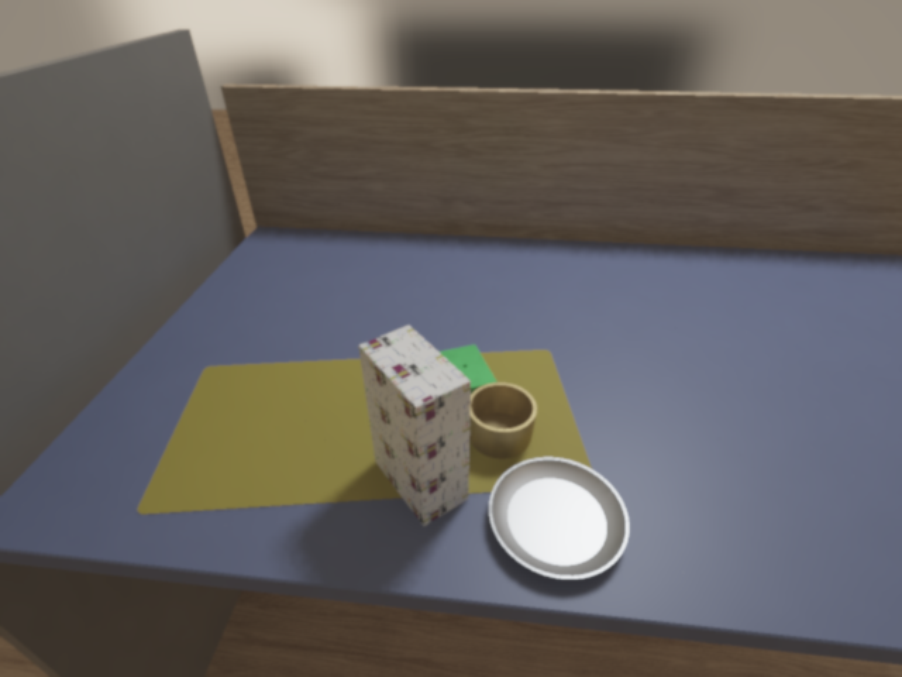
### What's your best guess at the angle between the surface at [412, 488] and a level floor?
90°

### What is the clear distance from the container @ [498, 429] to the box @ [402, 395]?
1.9 in

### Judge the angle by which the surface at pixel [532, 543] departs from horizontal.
1°

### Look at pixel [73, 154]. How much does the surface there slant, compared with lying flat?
90°

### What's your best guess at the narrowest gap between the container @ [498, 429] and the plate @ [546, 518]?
0.8 in

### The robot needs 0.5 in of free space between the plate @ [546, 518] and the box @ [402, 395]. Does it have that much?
Yes

